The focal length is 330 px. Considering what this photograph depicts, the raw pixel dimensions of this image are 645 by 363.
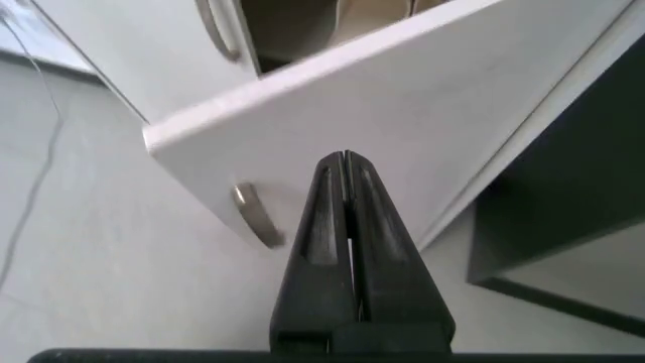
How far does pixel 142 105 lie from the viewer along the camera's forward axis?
593mm

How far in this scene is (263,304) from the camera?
34.02 inches

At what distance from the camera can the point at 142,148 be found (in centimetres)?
106.4

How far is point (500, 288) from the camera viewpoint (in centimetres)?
86.5
